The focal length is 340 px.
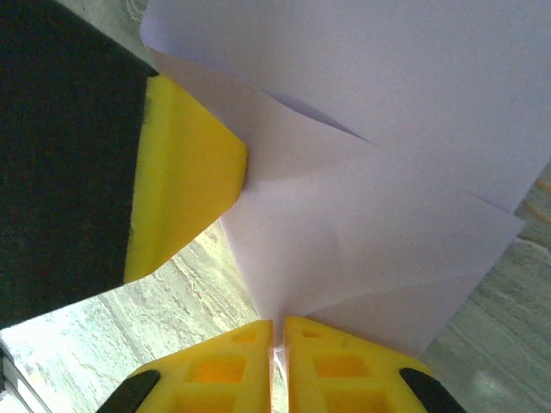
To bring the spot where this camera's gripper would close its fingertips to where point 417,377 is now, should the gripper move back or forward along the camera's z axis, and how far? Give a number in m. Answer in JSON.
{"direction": "back", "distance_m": 0.033}

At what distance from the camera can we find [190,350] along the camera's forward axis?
72mm

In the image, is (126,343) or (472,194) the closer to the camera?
(472,194)

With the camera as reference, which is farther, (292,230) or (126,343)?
(126,343)

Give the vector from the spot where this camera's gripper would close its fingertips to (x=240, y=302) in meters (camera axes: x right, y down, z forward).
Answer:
(-0.012, -0.006, 0.009)

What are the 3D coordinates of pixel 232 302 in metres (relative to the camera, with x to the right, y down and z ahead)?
(-0.014, 0.030, 0.105)

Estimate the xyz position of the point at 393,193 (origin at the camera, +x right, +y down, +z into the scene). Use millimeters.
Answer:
(24, -3, 70)

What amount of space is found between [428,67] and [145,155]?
5.2cm

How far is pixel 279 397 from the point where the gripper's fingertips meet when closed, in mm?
26

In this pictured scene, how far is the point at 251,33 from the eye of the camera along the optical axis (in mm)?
78

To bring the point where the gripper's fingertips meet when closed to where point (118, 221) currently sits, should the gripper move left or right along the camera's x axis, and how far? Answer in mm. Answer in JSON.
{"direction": "left", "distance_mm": 26}

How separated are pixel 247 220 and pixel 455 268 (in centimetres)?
5.1

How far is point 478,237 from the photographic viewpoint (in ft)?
0.210

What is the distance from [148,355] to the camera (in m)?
0.140

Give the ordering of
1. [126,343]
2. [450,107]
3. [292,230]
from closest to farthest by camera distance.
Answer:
[450,107], [292,230], [126,343]

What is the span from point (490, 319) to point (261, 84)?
7.1 cm

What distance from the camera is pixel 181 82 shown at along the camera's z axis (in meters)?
0.091

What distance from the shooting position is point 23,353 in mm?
225

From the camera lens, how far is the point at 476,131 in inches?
2.36

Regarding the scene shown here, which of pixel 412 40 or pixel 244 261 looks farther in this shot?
pixel 244 261

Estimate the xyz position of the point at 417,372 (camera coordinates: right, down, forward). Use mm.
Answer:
(26, 31, 62)

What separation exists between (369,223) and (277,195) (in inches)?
0.93

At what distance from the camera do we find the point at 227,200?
0.081 m

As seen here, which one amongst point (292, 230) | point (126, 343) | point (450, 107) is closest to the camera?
point (450, 107)

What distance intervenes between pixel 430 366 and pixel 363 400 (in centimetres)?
2.6

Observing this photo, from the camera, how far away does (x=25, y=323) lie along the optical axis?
0.208 m

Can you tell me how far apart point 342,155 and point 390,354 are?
0.043 meters
